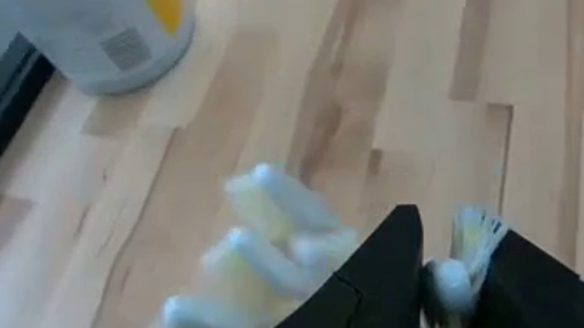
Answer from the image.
The point at (260,163) sits 385 millimetres from the camera.
The point at (466,82) sits 368 millimetres from the camera.
The point at (276,20) sits 443 millimetres from the camera.
The point at (298,149) sits 382 millimetres from the camera.
The point at (142,300) sits 362 millimetres from the camera.
The point at (171,145) sits 413 millimetres from the camera.
